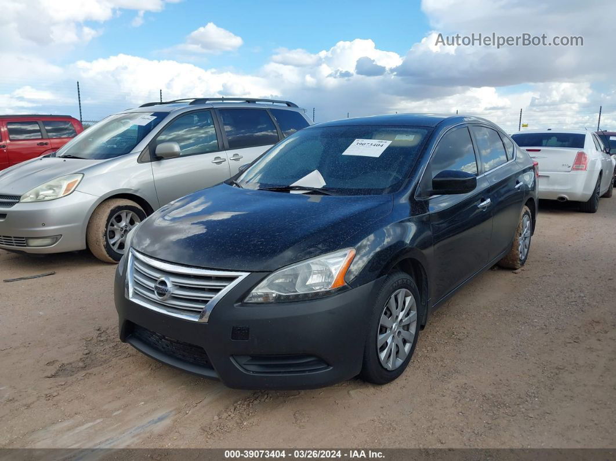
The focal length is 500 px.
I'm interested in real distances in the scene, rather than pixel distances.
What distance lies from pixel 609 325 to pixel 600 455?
1849mm

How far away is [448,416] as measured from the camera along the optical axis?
279 cm

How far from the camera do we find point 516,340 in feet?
12.3

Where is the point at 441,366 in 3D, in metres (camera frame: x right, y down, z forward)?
(0.89, 0.91, 3.35)

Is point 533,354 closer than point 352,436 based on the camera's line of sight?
No

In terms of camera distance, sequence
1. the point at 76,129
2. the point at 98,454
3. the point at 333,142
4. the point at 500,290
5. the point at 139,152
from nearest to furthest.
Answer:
1. the point at 98,454
2. the point at 333,142
3. the point at 500,290
4. the point at 139,152
5. the point at 76,129

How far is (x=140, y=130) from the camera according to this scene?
6.17 meters

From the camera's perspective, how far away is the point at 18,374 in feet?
10.8

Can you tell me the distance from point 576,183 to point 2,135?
1195 centimetres

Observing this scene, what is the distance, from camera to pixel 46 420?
279 centimetres

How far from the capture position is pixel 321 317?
8.45 feet

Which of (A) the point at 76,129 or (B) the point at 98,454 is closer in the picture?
(B) the point at 98,454

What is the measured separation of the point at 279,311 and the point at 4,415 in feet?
5.62

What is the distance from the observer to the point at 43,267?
19.0 feet

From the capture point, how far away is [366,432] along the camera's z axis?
2656 millimetres

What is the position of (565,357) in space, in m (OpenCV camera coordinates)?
(1.79, 0.88, 3.48)

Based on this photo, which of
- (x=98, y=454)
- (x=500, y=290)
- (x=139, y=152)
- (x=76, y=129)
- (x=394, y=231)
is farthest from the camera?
(x=76, y=129)

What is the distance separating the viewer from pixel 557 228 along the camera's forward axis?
780cm

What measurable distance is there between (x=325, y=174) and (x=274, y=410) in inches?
67.6

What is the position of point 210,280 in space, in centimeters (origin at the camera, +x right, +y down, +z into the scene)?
(-51, 27, 264)

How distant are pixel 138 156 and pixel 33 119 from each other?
756cm

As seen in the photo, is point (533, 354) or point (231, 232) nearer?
point (231, 232)

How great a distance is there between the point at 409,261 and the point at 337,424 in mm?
1098
